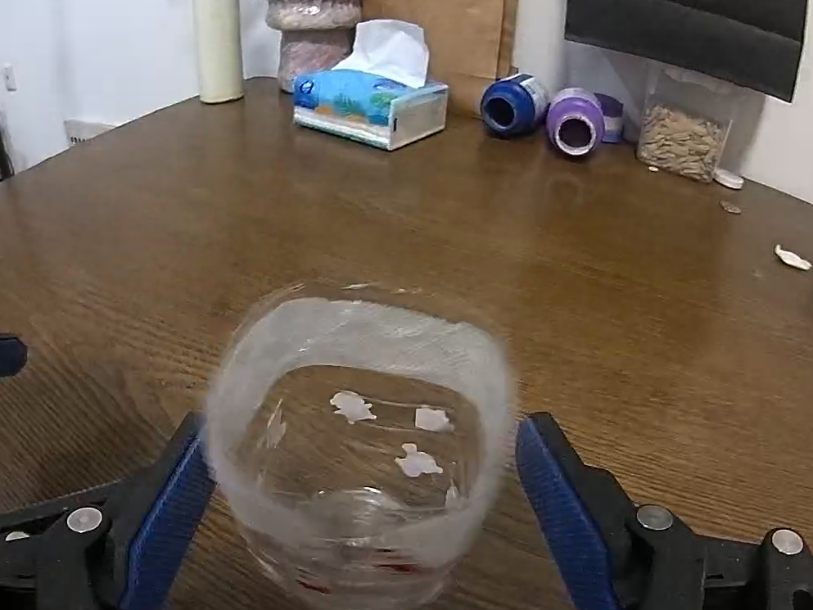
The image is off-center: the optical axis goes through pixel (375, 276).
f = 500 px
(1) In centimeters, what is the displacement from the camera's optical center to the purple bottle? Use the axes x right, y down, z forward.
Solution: 21.5, -17.1, 47.4
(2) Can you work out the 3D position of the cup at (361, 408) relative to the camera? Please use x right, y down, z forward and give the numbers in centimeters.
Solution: -0.4, 5.5, 21.7
